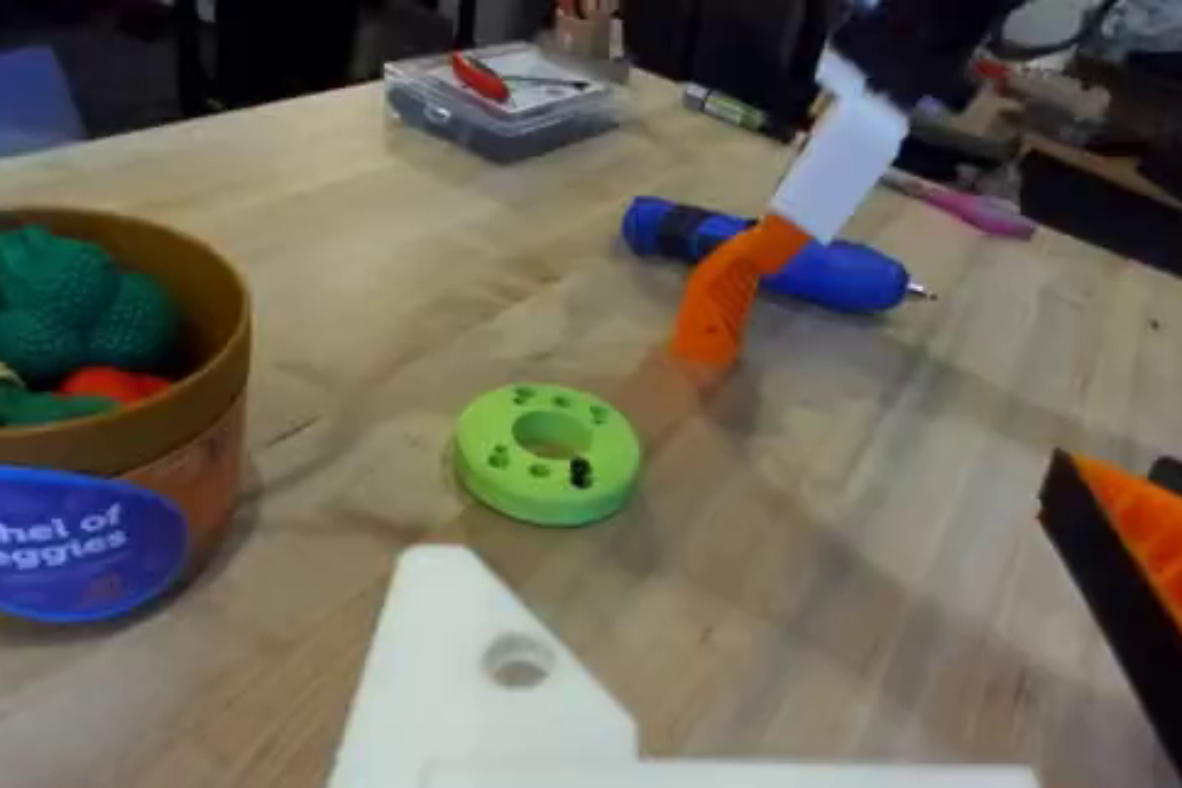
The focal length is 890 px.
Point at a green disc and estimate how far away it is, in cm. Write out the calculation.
Pixel: (549, 453)
Edges: (456, 455), (639, 455)
Size in pixels = 639 − 456 = 183 px
Actual size ≈ 8.6 cm
Depth = focal length × actual size ÷ size in pixels = 890 × 8.6 ÷ 183 = 41.8 cm
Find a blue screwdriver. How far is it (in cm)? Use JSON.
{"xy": [843, 277], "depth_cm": 61.7}
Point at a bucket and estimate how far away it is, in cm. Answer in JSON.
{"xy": [47, 522], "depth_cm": 26.5}
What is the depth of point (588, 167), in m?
0.75
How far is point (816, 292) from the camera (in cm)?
62.5
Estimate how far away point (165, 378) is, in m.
0.34
